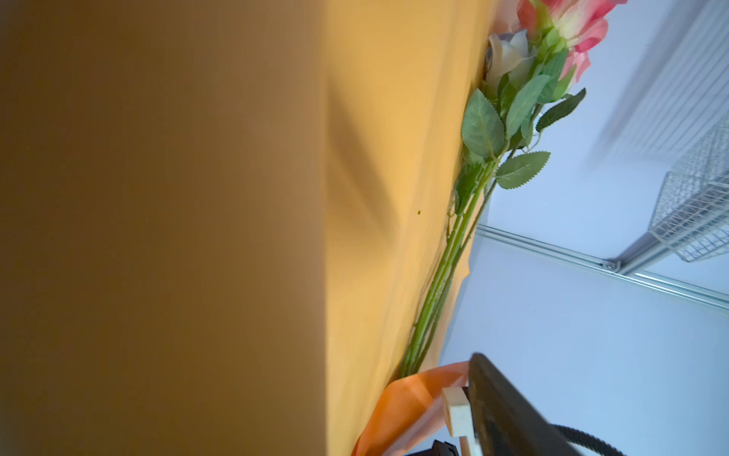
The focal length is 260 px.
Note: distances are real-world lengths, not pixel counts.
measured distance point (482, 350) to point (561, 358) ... 8.4 inches.
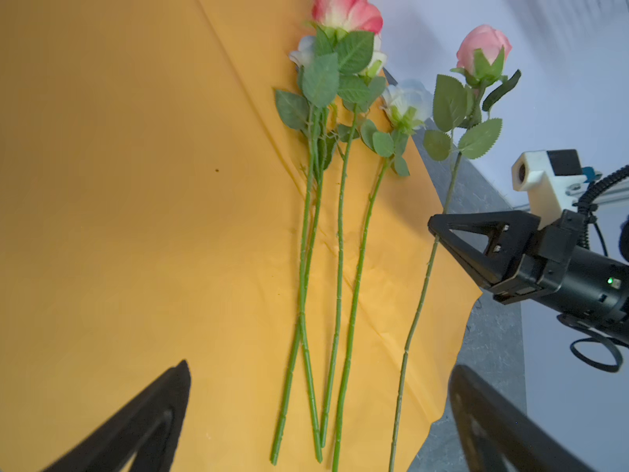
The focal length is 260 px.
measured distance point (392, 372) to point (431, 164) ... 14.0 inches.
